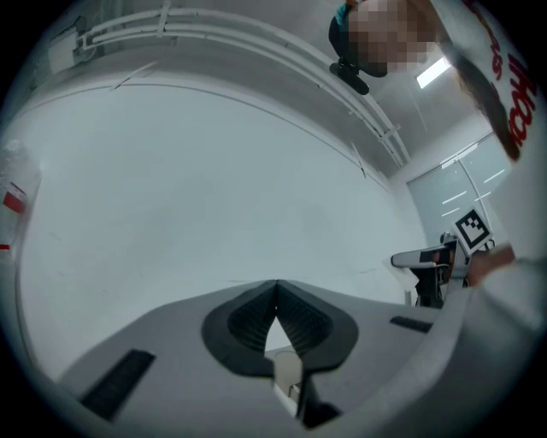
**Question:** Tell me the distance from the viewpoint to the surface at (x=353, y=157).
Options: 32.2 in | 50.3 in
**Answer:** 50.3 in

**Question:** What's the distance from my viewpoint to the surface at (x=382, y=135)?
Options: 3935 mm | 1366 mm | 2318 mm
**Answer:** 1366 mm

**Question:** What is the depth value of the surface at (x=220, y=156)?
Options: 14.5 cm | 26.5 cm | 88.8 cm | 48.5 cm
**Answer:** 48.5 cm

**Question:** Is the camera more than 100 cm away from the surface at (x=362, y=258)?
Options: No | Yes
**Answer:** No

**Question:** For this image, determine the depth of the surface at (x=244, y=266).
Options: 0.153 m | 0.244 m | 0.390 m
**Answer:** 0.390 m

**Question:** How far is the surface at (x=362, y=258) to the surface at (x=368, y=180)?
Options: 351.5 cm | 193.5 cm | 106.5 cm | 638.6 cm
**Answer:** 106.5 cm

